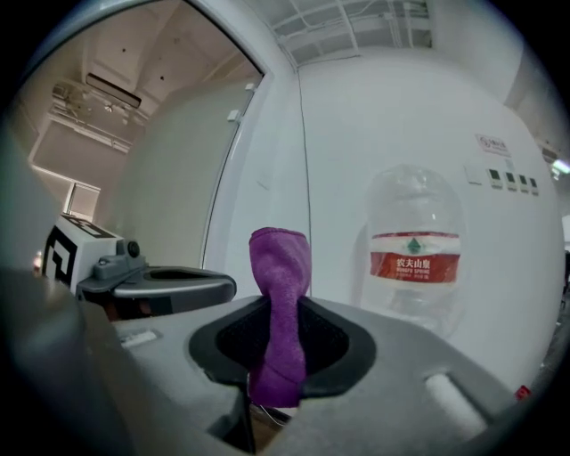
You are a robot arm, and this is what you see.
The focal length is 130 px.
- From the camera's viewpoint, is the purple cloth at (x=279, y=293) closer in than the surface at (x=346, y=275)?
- yes
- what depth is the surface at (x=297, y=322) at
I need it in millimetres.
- 94 millimetres
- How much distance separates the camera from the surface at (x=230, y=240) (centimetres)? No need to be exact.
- 51 centimetres
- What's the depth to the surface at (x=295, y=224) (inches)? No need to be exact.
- 24 inches
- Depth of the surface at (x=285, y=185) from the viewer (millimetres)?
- 688 millimetres
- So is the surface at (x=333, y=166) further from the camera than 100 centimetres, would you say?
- no
